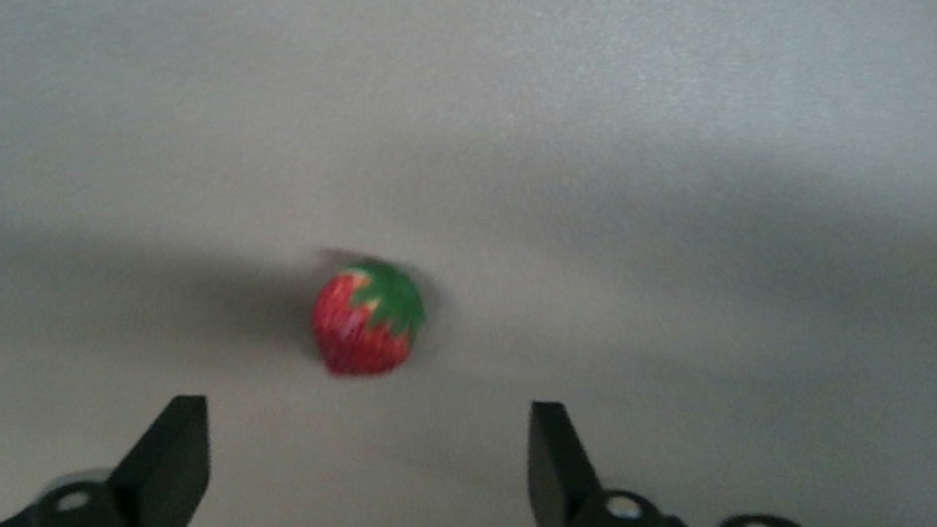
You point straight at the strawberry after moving 0.00 meters to the left and 0.03 meters up.
